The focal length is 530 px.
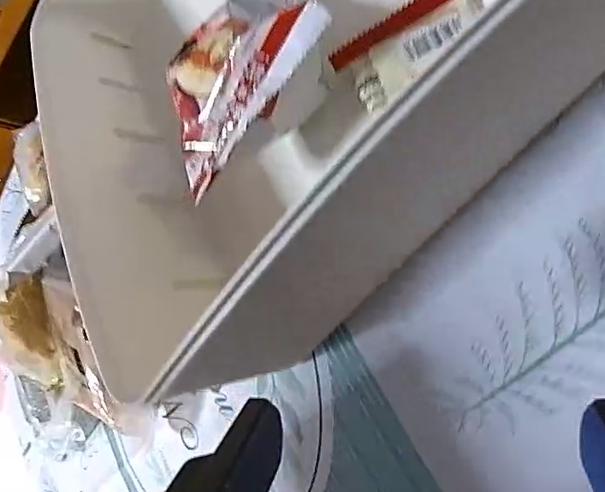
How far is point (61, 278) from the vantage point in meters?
0.310

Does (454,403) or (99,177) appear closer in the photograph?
(454,403)

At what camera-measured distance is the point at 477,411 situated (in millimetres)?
186

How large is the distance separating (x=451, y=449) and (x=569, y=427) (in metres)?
0.049

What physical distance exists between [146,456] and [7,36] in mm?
1100

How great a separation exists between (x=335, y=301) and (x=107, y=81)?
0.247 m

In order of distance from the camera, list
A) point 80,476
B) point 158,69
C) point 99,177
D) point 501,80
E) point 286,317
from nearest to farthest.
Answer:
1. point 501,80
2. point 286,317
3. point 99,177
4. point 158,69
5. point 80,476

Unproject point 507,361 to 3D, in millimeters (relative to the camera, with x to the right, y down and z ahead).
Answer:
(75, 43, 181)

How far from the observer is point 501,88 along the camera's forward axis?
0.135 meters

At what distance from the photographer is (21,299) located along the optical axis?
0.336m

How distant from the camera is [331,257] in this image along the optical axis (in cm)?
16.5

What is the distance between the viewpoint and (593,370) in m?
0.160

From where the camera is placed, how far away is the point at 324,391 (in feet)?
0.767

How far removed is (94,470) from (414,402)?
0.303 meters

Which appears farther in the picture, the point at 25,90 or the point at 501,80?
the point at 25,90

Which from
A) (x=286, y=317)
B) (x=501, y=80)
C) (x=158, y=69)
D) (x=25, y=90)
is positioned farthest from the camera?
(x=25, y=90)

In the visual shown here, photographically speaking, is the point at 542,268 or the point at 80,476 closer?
the point at 542,268

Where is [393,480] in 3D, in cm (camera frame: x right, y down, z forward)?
(3.5, 10.0, 20.7)

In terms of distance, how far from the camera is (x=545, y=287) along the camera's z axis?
0.573 ft

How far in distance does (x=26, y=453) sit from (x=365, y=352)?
0.467 m

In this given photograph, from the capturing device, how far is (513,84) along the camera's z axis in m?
0.136

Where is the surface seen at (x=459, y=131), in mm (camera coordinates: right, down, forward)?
(44, -33, 143)

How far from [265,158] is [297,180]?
2.6 cm
